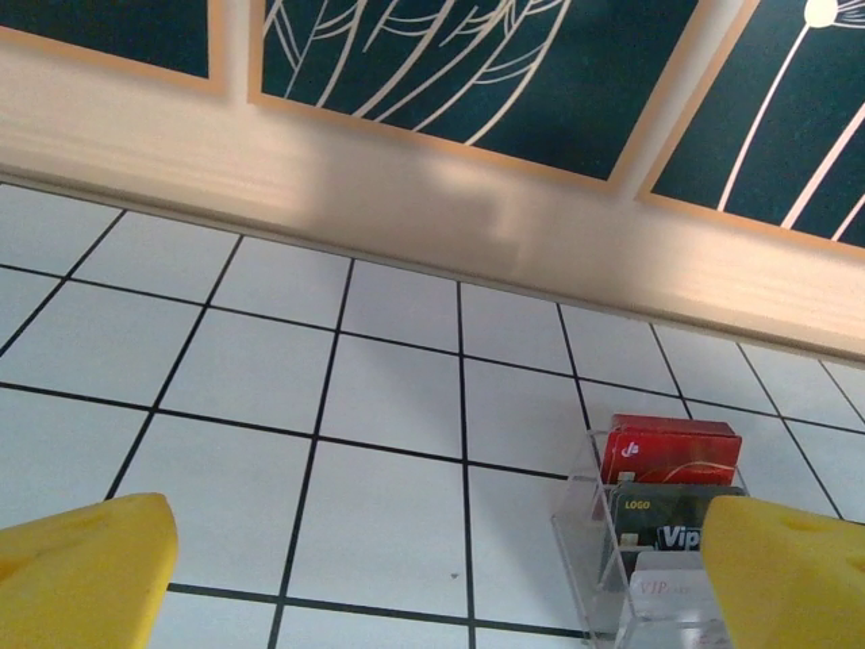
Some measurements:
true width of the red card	38 mm
